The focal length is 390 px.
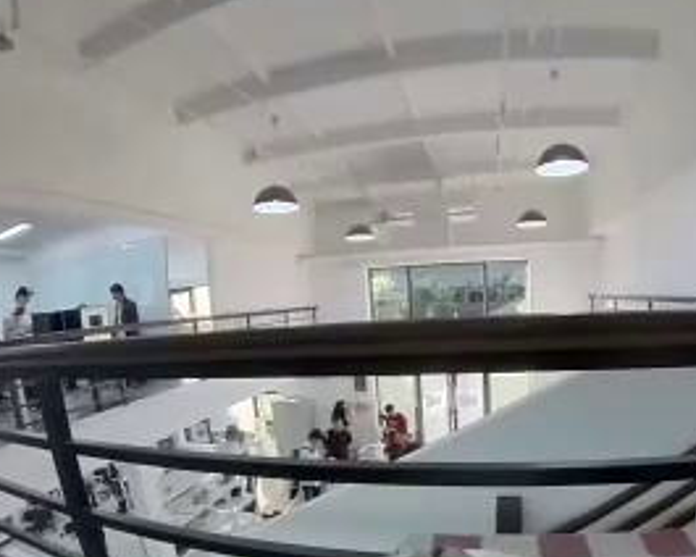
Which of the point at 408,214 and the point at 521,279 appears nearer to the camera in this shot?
the point at 521,279

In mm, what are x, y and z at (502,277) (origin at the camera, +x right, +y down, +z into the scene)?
(2517, -72, 6162)

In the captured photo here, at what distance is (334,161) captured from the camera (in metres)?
6.421

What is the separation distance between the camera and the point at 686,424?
1551 millimetres

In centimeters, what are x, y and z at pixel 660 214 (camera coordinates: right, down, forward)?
(360.6, -91.3, 380.5)

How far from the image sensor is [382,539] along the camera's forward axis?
6.608 feet

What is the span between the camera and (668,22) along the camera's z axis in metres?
2.869

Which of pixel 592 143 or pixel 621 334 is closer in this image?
pixel 621 334

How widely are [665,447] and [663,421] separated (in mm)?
159

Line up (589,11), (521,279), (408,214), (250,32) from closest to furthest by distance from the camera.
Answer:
(589,11), (250,32), (521,279), (408,214)

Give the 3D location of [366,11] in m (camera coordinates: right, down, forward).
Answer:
(0.091, -2.573, 3.576)

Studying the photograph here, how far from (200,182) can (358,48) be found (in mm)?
2792

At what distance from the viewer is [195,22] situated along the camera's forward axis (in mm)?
3553

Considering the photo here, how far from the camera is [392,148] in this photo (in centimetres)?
602.4

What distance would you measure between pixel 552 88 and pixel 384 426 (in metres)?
6.297

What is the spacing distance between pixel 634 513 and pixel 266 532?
228.6 centimetres

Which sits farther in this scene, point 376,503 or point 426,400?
point 426,400

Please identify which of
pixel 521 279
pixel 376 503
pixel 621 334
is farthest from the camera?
pixel 521 279

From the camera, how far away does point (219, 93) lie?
4850 millimetres

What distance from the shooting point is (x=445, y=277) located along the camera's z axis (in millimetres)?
6485

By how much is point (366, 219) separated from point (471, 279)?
2.201 m

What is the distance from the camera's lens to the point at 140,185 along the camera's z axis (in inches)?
185.64

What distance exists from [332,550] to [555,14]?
4.470 meters
